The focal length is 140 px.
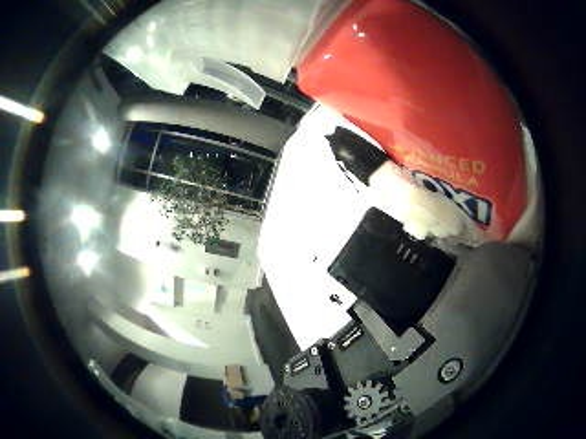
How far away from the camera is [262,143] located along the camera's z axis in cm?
212.5

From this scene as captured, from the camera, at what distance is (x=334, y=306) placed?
26.4 centimetres

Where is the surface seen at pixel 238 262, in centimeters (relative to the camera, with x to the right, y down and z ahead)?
(-117.9, 101.5, 288.7)

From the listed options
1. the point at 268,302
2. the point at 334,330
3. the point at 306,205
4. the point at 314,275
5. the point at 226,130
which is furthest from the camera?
the point at 268,302

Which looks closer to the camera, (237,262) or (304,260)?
(304,260)

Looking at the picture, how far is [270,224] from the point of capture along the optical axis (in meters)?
0.92

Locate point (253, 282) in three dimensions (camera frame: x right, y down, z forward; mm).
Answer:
(-915, 1558, 3044)

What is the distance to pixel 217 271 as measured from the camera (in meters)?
2.70

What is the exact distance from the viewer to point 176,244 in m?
2.35

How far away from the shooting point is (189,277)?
246.9 centimetres

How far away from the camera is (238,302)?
10.174 feet

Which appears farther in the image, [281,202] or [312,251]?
[281,202]

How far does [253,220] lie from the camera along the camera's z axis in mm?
2997

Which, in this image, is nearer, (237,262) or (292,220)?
(292,220)

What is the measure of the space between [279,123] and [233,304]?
163.28 inches

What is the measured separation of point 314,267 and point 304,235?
12.7 cm

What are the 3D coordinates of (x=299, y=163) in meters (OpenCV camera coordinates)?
(0.036, -0.279, 0.715)

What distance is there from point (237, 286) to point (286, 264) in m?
3.03

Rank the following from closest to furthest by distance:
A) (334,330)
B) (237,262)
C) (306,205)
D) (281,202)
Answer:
(334,330) < (306,205) < (281,202) < (237,262)

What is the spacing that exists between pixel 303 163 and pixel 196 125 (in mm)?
2176

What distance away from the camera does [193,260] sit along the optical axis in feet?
8.20

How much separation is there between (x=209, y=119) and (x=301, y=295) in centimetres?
254.8

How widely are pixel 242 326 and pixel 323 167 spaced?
433.7 centimetres
